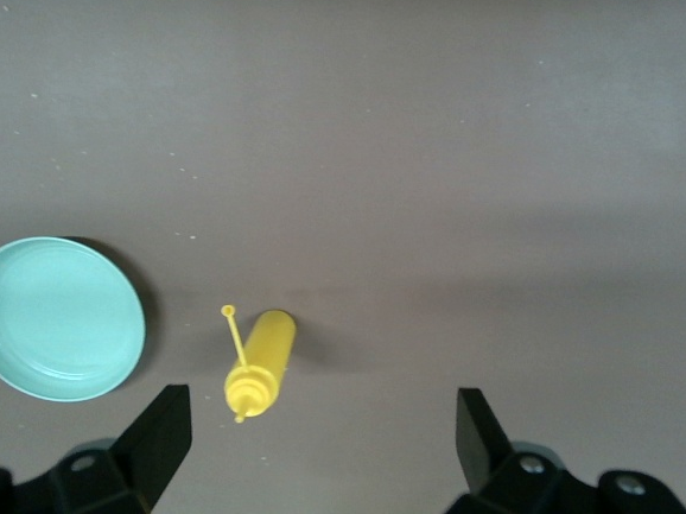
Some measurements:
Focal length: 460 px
(1) what's the forward distance to the yellow squeeze bottle seen at (x=254, y=380) from the fingertips along the tool axis
[A] 4 in
[B] 17 in
[C] 9 in
[D] 35 in
Solution: C
(2) am i left of the yellow squeeze bottle seen at (x=254, y=380)
[A] Yes
[B] No
Solution: B
